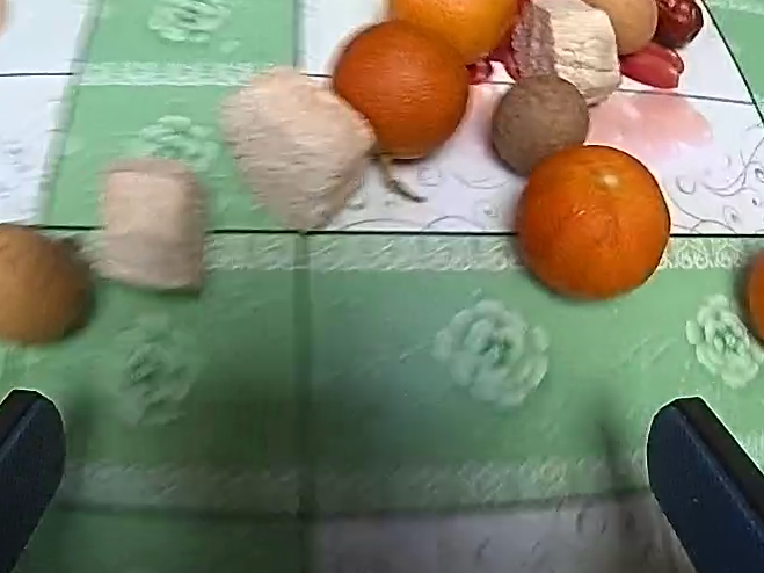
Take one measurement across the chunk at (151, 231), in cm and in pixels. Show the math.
True span: about 2.5 cm
Edges: (145, 290), (159, 157)
Apparent span = sqrt((159 - 145)^2 + (290 - 157)^2) = 134 px
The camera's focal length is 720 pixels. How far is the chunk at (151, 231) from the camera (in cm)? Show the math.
Distance = focal length * true span / apparent span = 720 * 2.5 / 134 = 13.4 cm
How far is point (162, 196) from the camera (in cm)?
12.7
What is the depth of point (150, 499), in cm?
11.6
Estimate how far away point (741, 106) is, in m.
0.190
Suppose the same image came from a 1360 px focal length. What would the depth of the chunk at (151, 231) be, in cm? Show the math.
Distance = focal length * true span / apparent span = 1360 * 2.5 / 134 = 25.4 cm
